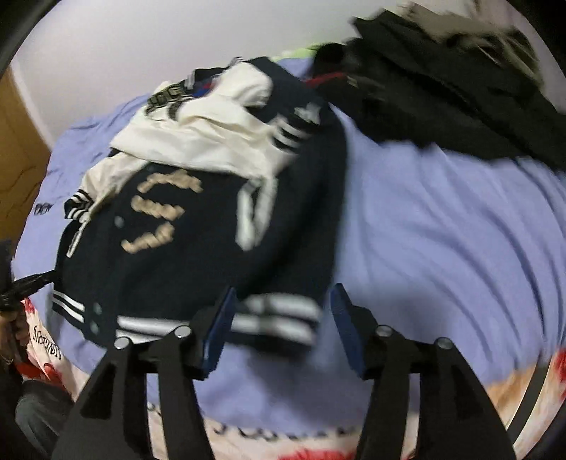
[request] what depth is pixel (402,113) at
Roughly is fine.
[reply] 0.23 meters
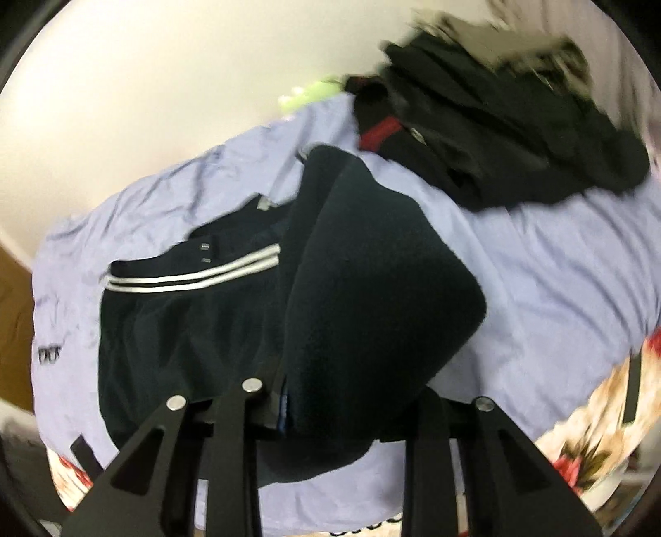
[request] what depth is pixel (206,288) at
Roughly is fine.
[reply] 0.32 meters
